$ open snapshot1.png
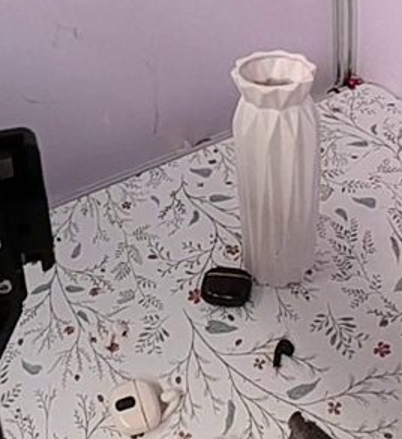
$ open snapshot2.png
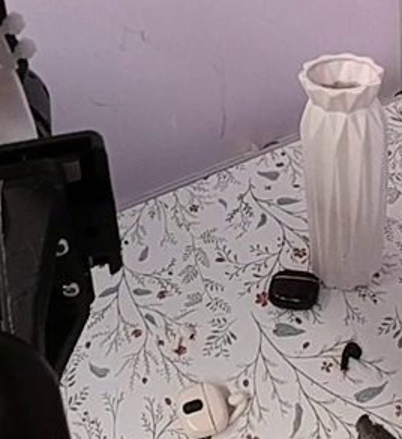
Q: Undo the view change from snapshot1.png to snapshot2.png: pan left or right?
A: Right
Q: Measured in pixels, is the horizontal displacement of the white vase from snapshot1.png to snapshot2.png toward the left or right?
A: Right
